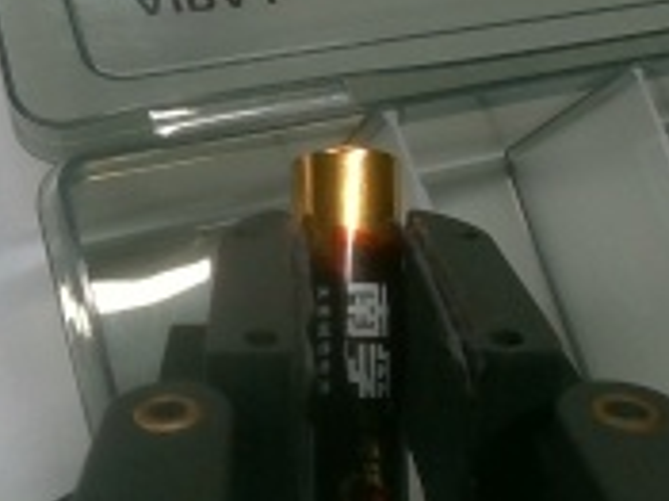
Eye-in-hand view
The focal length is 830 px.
Operator: Say whether the battery at 349,346 is located less than 4.7 cm from the camera that shot this. Format: JSON
Robot: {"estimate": false}
Operator: Which one is less deep in the scene, the point at 647,120 or the point at 238,292? Format: JSON
Robot: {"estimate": "point at 238,292"}
Operator: Distance to the point at 55,101 exceeds distance to the point at 410,330 by how much (centimetres)? No need to be exact. Format: JSON
Robot: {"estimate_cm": 2}
Operator: Using depth, how far is the point at 644,411 from the battery at 349,346 (centimetres)? No need to be exact. Format: JSON
Robot: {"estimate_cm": 3}
Operator: Range to the point at 177,430 (centimetres)? No need to be exact. Format: JSON
Robot: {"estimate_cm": 7}
Operator: Which of these two is further from the camera: the point at 105,24, the point at 644,411? Format: JSON
Robot: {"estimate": "point at 105,24"}
